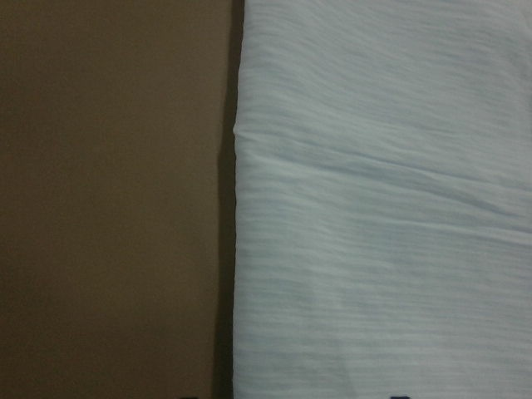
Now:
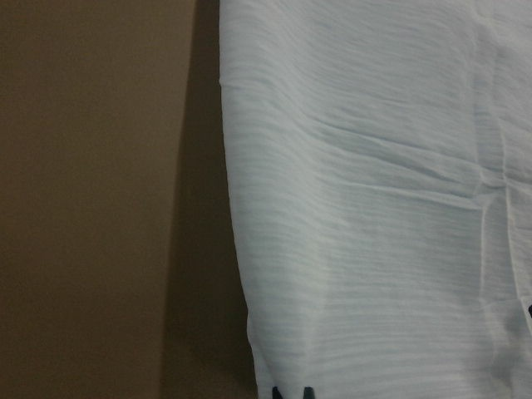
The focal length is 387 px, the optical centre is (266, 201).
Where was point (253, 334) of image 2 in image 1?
out of view
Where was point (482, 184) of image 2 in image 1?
out of view
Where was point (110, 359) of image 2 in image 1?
out of view
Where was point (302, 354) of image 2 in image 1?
out of view
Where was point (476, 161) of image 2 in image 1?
out of view
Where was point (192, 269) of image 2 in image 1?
out of view
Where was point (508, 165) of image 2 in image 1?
out of view
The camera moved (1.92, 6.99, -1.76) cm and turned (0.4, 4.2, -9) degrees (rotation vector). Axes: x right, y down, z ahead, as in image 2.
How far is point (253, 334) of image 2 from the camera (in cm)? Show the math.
Same point in image 1: out of view, so can't triangulate
Depth by eye ≈ 15.2 cm
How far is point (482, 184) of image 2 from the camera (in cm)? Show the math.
Same point in image 1: out of view, so can't triangulate
Depth by eye ≈ 25.6 cm
